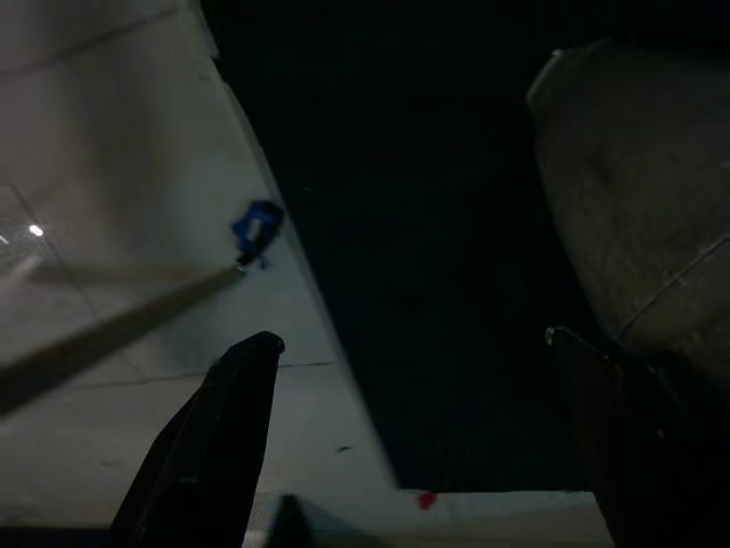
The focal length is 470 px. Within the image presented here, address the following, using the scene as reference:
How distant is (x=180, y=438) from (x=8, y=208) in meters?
0.991

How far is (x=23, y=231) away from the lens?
0.847 m

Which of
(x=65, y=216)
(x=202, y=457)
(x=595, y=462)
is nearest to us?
(x=202, y=457)

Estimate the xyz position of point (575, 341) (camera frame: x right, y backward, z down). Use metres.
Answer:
(0.043, -0.097, 0.015)

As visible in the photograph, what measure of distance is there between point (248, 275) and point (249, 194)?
14.5 cm

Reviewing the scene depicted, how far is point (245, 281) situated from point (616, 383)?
74.9cm

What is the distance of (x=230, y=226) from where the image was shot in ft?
2.445

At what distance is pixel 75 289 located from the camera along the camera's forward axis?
878 millimetres

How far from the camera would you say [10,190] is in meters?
0.820

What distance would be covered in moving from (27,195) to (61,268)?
140mm

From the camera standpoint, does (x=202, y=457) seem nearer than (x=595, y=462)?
Yes

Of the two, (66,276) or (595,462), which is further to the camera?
(66,276)

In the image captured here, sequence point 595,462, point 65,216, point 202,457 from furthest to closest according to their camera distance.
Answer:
point 65,216 > point 595,462 > point 202,457

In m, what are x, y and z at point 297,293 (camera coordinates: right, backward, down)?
(-0.120, -0.772, 0.036)

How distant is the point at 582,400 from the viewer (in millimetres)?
94

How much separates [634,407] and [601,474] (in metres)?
0.019

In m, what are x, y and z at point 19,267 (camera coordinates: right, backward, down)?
(-0.671, -0.885, -0.009)

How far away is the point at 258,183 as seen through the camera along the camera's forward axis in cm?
69.4

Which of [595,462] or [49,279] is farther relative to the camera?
[49,279]

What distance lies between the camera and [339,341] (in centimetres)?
79.5

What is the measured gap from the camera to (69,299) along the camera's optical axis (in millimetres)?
891

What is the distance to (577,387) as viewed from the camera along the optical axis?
95mm
